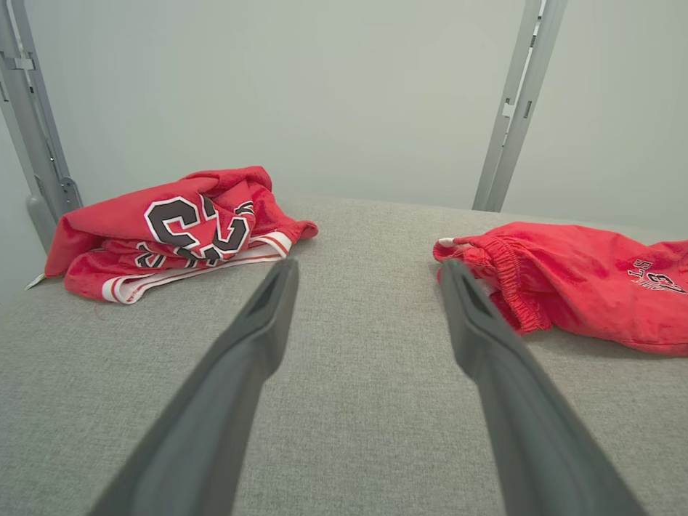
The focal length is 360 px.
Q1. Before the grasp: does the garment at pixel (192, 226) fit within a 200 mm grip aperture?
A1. yes

